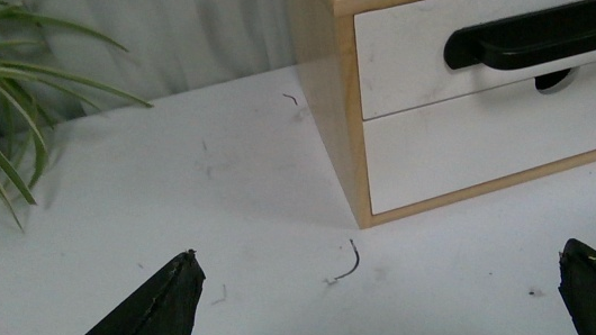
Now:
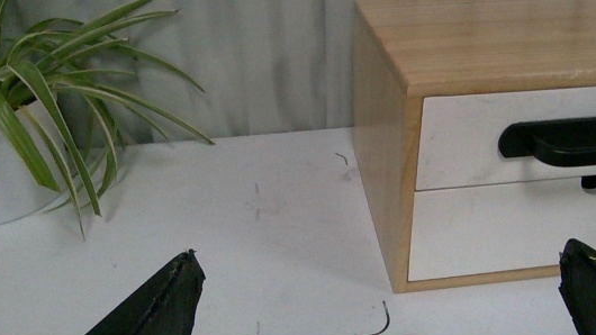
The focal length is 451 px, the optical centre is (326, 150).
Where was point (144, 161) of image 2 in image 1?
[78, 137]
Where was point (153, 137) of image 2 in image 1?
[84, 110]
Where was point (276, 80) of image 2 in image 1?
[205, 26]
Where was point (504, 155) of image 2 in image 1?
[451, 67]
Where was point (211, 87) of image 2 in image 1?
[135, 44]
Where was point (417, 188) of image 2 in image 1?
[365, 117]
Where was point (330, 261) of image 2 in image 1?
[290, 208]
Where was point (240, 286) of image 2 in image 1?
[199, 251]
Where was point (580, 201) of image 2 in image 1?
[537, 104]
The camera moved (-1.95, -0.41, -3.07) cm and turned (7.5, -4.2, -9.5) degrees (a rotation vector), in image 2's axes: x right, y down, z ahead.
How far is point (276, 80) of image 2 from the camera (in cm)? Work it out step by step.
Same point in image 1: (205, 26)
Lens distortion: small
Without the rotation = (205, 26) rotated by (-7.5, 4.2, 9.5) degrees = (259, 74)
Shift in x = 259 − 276 = -17 px
Pixels from centre = 259 − 326 = -67 px
Depth = (focal length × move right − pixels from centre × move ahead) / shift = (451 × (-1.95) − (-67) × (-3.07)) / (-17) = (-879.45 − 205.69) / (-17) = -1085.14 / (-17) = 63.8 cm
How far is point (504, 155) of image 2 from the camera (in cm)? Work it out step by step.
Same point in image 1: (451, 67)
Lens distortion: small
Without the rotation = (451, 67) rotated by (-7.5, 4.2, 9.5) degrees = (493, 150)
Shift in x = 493 − 504 = -11 px
Pixels from centre = 493 − 326 = 167 px
Depth = (focal length × move right − pixels from centre × move ahead) / shift = (451 × (-1.95) − 167 × (-3.07)) / (-11) = (-879.45 − (-512.69)) / (-11) = -366.76 / (-11) = 33.3 cm
